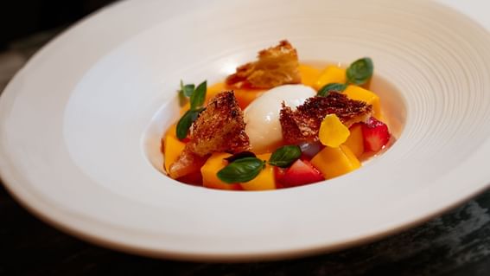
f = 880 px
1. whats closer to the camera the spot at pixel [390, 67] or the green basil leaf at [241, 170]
the green basil leaf at [241, 170]
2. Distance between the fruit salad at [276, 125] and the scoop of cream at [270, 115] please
0.7 cm
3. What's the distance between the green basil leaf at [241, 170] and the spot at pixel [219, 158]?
2.8 cm
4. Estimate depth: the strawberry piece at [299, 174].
40.8 cm
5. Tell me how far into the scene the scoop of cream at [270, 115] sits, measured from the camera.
45.0 cm
